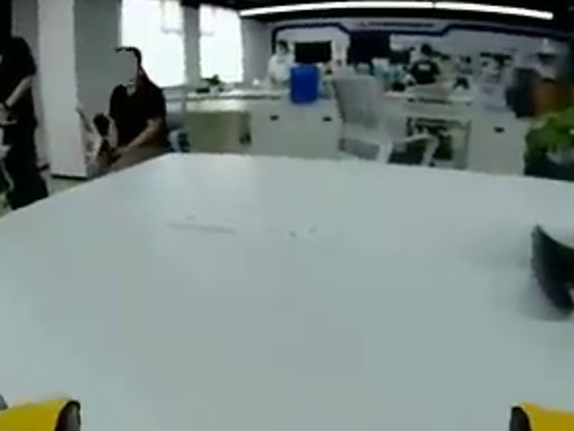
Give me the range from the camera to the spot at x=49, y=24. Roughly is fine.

approximately 3.32 metres

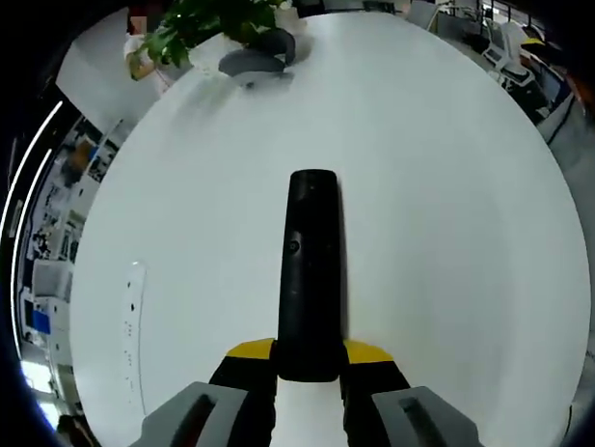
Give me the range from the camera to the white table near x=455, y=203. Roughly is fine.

approximately 0.13 metres

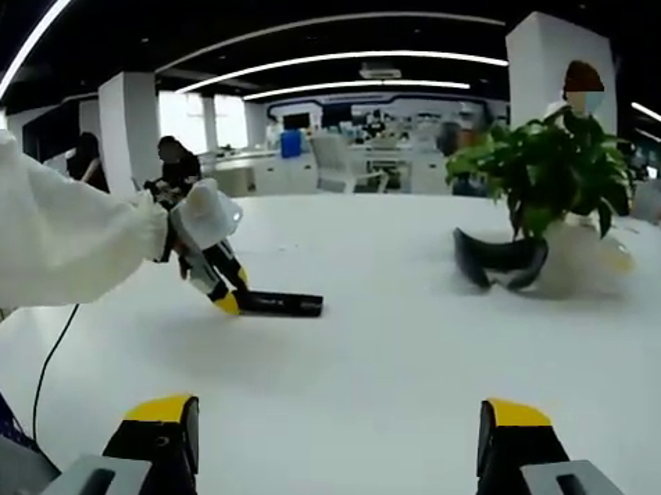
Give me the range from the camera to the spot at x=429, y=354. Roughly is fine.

approximately 0.32 metres

